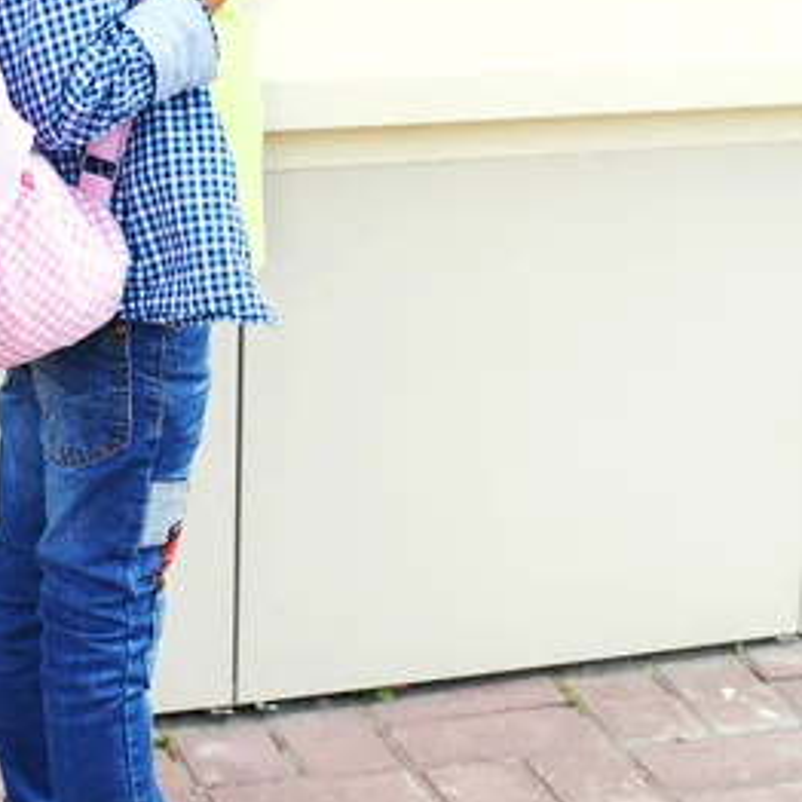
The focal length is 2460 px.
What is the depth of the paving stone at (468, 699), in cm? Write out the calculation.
Edge pixels: (374, 715), (561, 688)
Real size ≈ 29.0 cm
Size in pixels = √((561 − 374)² + (715 − 688)²) = 189 px
Distance = focal length × real size / size in pixels = 2460 × 29.0 / 189 = 377.5 cm
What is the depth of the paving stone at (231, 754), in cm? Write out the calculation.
Edge pixels: (168, 740), (294, 768)
Real size ≈ 19.0 cm
Size in pixels = √((294 − 168)² + (768 − 740)²) = 129 px
Distance = focal length × real size / size in pixels = 2460 × 19.0 / 129 = 362.3 cm
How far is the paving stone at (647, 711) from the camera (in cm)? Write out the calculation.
Edge pixels: (571, 681), (706, 732)
Real size ≈ 22.0 cm
Size in pixels = √((706 − 571)² + (732 − 681)²) = 144 px
Distance = focal length × real size / size in pixels = 2460 × 22.0 / 144 = 375.8 cm
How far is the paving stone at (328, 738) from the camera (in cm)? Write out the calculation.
Edge pixels: (274, 718), (397, 761)
Real size ≈ 19.2 cm
Size in pixels = √((397 − 274)² + (761 − 718)²) = 130 px
Distance = focal length × real size / size in pixels = 2460 × 19.2 / 130 = 363.3 cm
